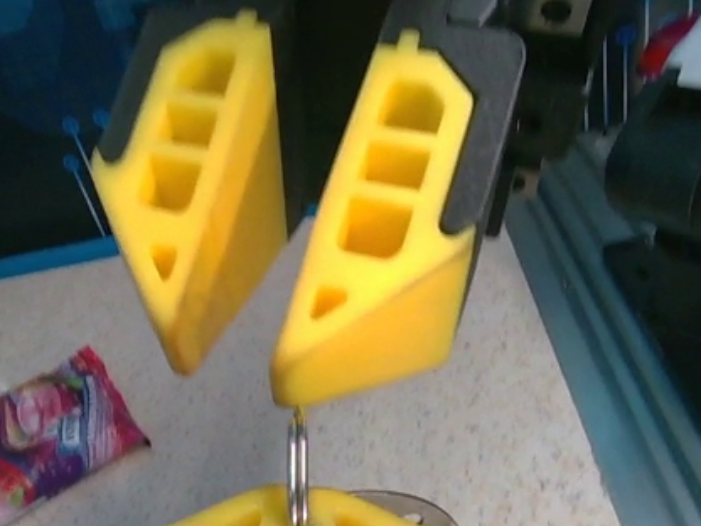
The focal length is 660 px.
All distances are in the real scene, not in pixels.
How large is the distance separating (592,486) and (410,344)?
272 millimetres

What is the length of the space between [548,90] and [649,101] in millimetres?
240

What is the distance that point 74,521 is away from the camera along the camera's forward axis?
1.255 feet

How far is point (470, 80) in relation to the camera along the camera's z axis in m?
0.12

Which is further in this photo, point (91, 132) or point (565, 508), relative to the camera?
point (91, 132)

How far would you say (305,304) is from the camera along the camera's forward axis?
10.1 centimetres

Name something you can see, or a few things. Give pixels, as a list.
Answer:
- small ring (295, 449)

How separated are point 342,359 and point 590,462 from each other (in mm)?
291

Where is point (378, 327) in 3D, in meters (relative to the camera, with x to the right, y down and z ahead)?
(0.004, 0.010, 0.104)

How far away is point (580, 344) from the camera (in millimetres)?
429

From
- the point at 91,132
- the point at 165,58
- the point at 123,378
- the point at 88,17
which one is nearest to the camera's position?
the point at 165,58

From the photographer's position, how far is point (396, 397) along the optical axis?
419 mm

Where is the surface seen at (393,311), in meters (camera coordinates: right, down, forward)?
(0.007, 0.008, 0.104)

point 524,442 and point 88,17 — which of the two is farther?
point 88,17

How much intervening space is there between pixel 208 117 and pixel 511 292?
1.305 feet

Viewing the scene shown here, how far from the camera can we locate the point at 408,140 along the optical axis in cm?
11.1

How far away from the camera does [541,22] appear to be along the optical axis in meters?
0.14

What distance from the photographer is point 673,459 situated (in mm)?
346
